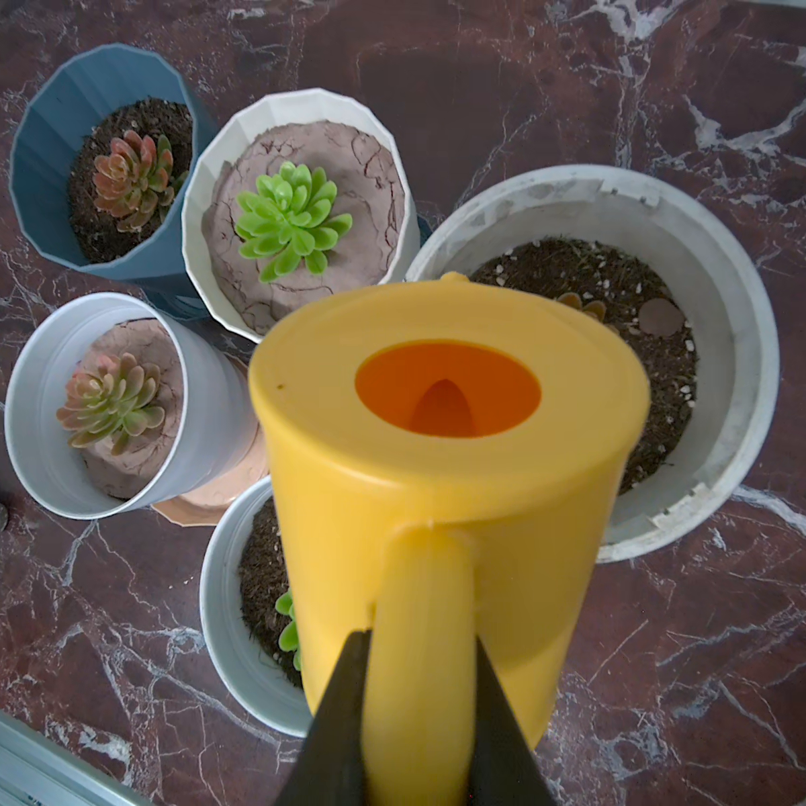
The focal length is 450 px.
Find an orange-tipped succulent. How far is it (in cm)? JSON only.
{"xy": [138, 189], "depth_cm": 30.0}
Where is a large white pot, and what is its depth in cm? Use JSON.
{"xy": [594, 203], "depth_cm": 21.4}
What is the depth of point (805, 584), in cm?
30.0
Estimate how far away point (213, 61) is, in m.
0.418
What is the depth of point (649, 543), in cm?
19.1
